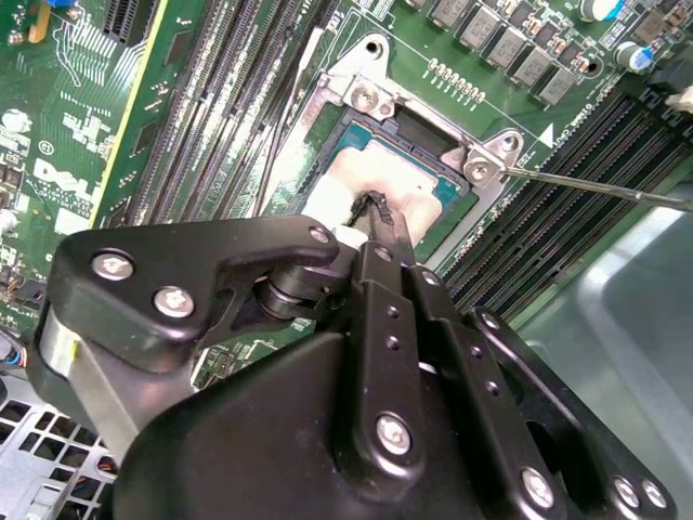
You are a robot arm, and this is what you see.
From the camera's point of view, which is nearer: pixel (317, 446) or the open socket near (368, 100)? pixel (317, 446)
I'm wondering how far the open socket near (368, 100) is from pixel (317, 446). Give it in cm. Just the number. 10.8
distance the cpu near (380, 173) and pixel (313, 242)
Give it in cm. Just the number. 4.9
What distance separates pixel (327, 114) from the camera in cm? Just the number. 14.3
Which has more distance from the camera: pixel (507, 342) or the cpu near (380, 173)? cpu near (380, 173)
Compared to pixel (336, 246), how much farther from the lens is pixel (53, 108) in cm? Just the number. 2.8
How far away from the viewer does pixel (313, 242) sit in cm? Just the number. 11.2
Estimate how far from the lens pixel (191, 153) is. Give it in cm. Just the number. 14.9
